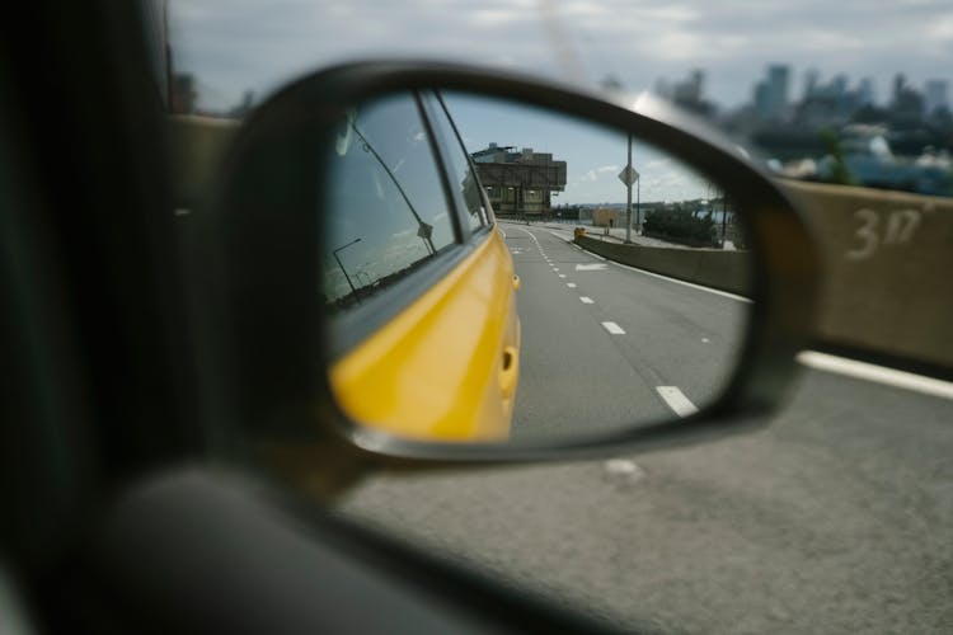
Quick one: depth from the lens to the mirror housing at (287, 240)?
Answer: Around 0.503 meters.
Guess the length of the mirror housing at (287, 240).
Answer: Around 0.230 meters.
